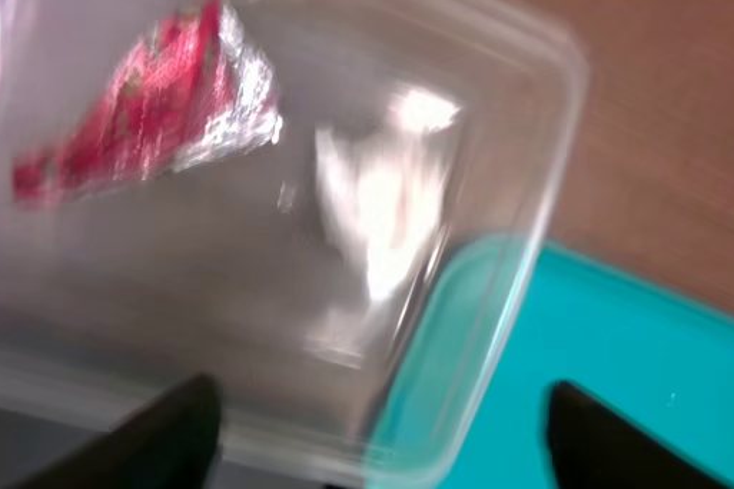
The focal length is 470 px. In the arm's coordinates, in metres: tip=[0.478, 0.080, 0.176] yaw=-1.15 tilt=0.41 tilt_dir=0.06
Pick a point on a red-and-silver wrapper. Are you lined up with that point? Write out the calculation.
Red-and-silver wrapper: at (185, 110)
Where the gripper would land: (336, 268)
Gap right in the picture ≈ -0.078 m
Gap up in the picture ≈ 0.084 m
Picture right, in the arm's axes = (cos(yaw), sin(yaw)) = (cos(-1.15), sin(-1.15)) = (0.408, -0.913)
Picture up, in the arm's axes = (-sin(yaw), cos(yaw)) = (0.913, 0.408)
Move = gap right · picture right + gap up · picture up = -0.078 · (0.408, -0.913) + 0.084 · (0.913, 0.408) = (0.045, 0.105) m
New position = tip + move = (0.478, 0.080) + (0.045, 0.105) = (0.523, 0.185) m
Length of the move = √(0.045² + 0.105²) = 0.114 m
Lined up (within 0.02 m)? 0.114 ≥ 0.02, so no
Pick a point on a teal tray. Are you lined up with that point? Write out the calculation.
Teal tray: at (718, 388)
Where the gripper would land: (336, 268)
Gap right in the picture ≈ 0.260 m
Gap up in the picture ≈ -0.087 m
Picture right, in the arm's axes = (cos(yaw), sin(yaw)) = (cos(-1.15), sin(-1.15)) = (0.408, -0.913)
Picture up, in the arm's axes = (-sin(yaw), cos(yaw)) = (0.913, 0.408)
Move = gap right · picture right + gap up · picture up = 0.260 · (0.408, -0.913) + (-0.087) · (0.913, 0.408) = (0.027, -0.273) m
New position = tip + move = (0.478, 0.080) + (0.027, -0.273) = (0.505, -0.193) m
Length of the move = √(0.027² + (-0.273)²) = 0.274 m
Lined up (within 0.02 m)? 0.274 ≥ 0.02, so no
